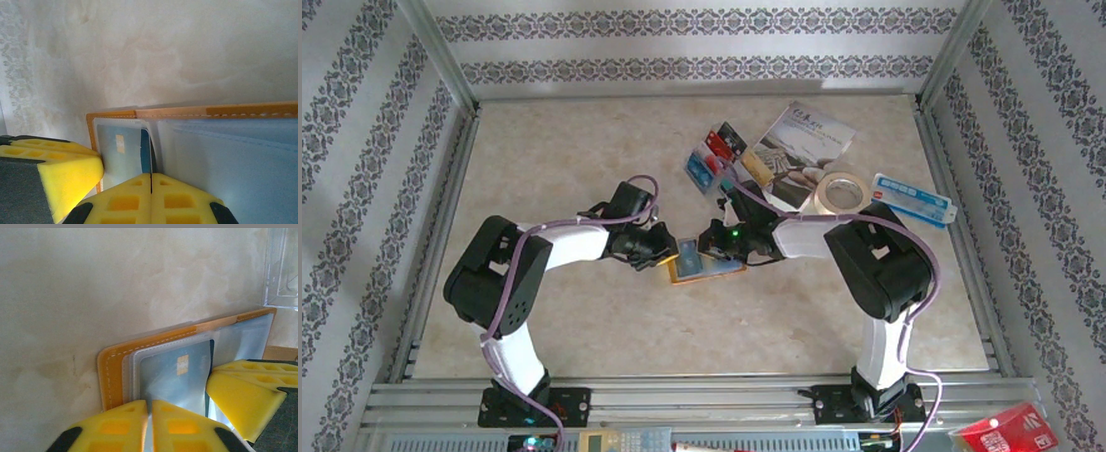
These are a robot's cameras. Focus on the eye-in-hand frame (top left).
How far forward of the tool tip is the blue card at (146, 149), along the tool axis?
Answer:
10 mm.
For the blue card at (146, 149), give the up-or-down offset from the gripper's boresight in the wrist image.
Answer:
Up 14 mm.
